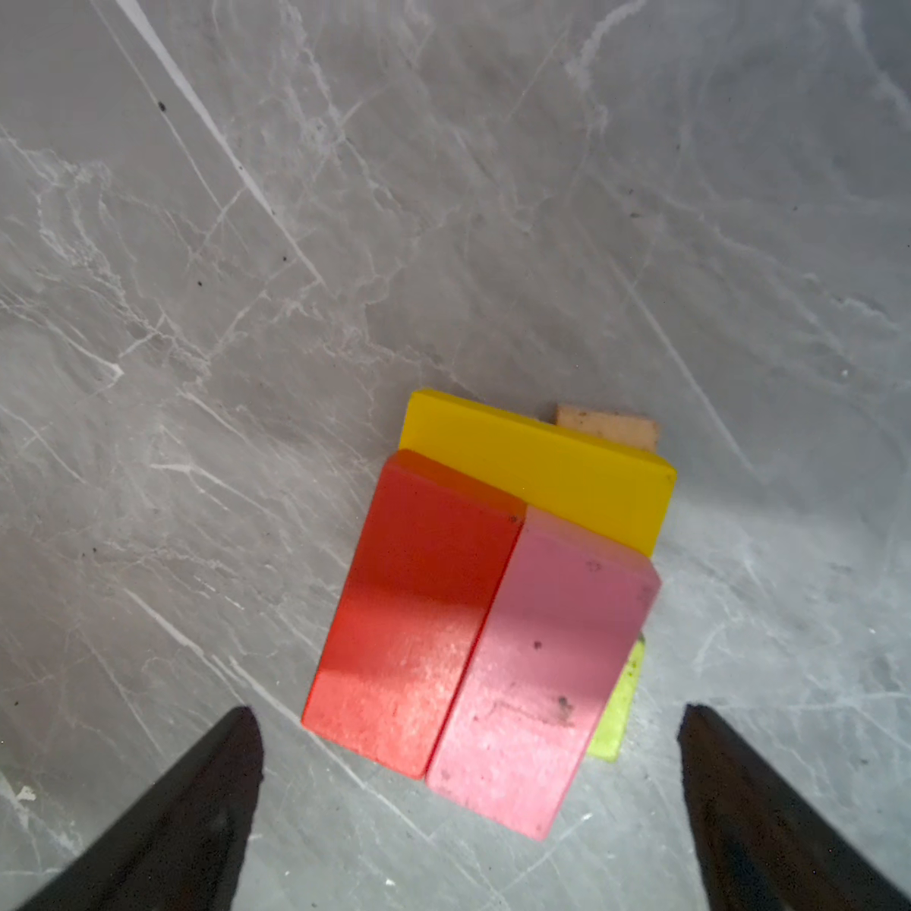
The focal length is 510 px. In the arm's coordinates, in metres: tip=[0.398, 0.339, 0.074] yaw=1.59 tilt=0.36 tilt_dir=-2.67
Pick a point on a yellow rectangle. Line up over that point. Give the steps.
Yellow rectangle: at (546, 461)
Where the gripper would land: (473, 693)
Error right in the picture: about 0.014 m
Error up in the picture: about 0.044 m
Picture right, in the arm's axes = (cos(yaw), sin(yaw)) = (cos(1.59), sin(1.59)) = (-0.019, 1.000)
Picture up, in the arm's axes = (-sin(yaw), cos(yaw)) = (-1.000, -0.019)
Move = error right * picture right + error up * picture up = 0.014 * (-0.019, 1.000) + 0.044 * (-1.000, -0.019) = (-0.044, 0.013) m
Goal = tip + move = (0.398, 0.339) + (-0.044, 0.013) = (0.354, 0.352) m
Distance to move = sqrt((-0.044)^2 + 0.013^2) = 0.046 m
Already lined up (within 0.02 m)? 0.046 >= 0.02, so no
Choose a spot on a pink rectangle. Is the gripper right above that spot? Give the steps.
Pink rectangle: at (538, 670)
Where the gripper would land: (473, 693)
Error right in the picture: about 0.014 m
Error up in the picture: about 0.006 m
Picture right, in the arm's axes = (cos(yaw), sin(yaw)) = (cos(1.59), sin(1.59)) = (-0.019, 1.000)
Picture up, in the arm's axes = (-sin(yaw), cos(yaw)) = (-1.000, -0.019)
Move = error right * picture right + error up * picture up = 0.014 * (-0.019, 1.000) + 0.006 * (-1.000, -0.019) = (-0.006, 0.014) m
Goal = tip + move = (0.398, 0.339) + (-0.006, 0.014) = (0.392, 0.353) m
Distance to move = sqrt((-0.006)^2 + 0.014^2) = 0.015 m
Lined up (within 0.02 m)? 0.015 < 0.02, so yes
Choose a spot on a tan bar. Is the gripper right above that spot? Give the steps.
Tan bar: at (609, 427)
Where the gripper would land: (473, 693)
Error right in the picture: about 0.029 m
Error up in the picture: about 0.049 m
Picture right, in the arm's axes = (cos(yaw), sin(yaw)) = (cos(1.59), sin(1.59)) = (-0.019, 1.000)
Picture up, in the arm's axes = (-sin(yaw), cos(yaw)) = (-1.000, -0.019)
Move = error right * picture right + error up * picture up = 0.029 * (-0.019, 1.000) + 0.049 * (-1.000, -0.019) = (-0.050, 0.028) m
Goal = tip + move = (0.398, 0.339) + (-0.050, 0.028) = (0.348, 0.367) m
Distance to move = sqrt((-0.050)^2 + 0.028^2) = 0.057 m
Lined up (within 0.02 m)? 0.057 >= 0.02, so no
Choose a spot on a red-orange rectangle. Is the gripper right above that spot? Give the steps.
Red-orange rectangle: at (415, 606)
Where the gripper would land: (473, 693)
Error right in the picture: about -0.012 m
Error up in the picture: about 0.017 m
Picture right, in the arm's axes = (cos(yaw), sin(yaw)) = (cos(1.59), sin(1.59)) = (-0.019, 1.000)
Picture up, in the arm's axes = (-sin(yaw), cos(yaw)) = (-1.000, -0.019)
Move = error right * picture right + error up * picture up = -0.012 * (-0.019, 1.000) + 0.017 * (-1.000, -0.019) = (-0.017, -0.012) m
Goal = tip + move = (0.398, 0.339) + (-0.017, -0.012) = (0.381, 0.327) m
Distance to move = sqrt((-0.017)^2 + (-0.012)^2) = 0.021 m
Lined up (within 0.02 m)? 0.021 >= 0.02, so no
